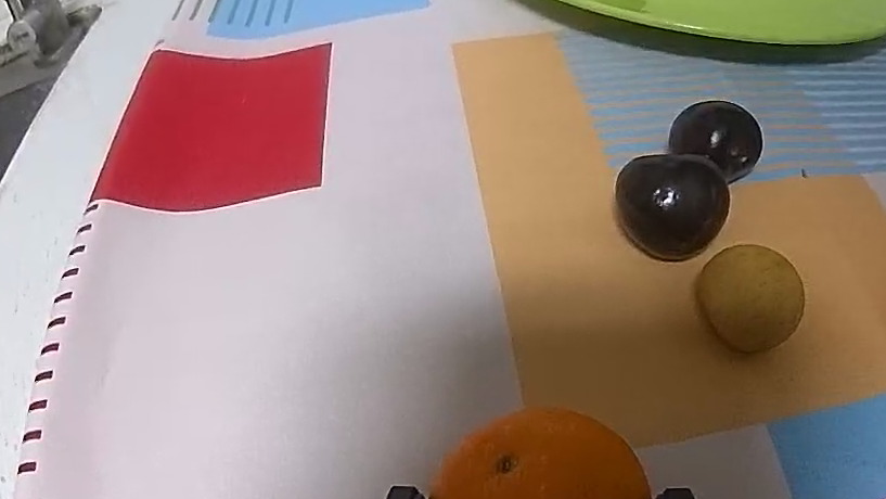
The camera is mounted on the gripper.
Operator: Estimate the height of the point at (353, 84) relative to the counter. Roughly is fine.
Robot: Its height is 0 in.
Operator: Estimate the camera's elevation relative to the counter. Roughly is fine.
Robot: It's 5 in up.
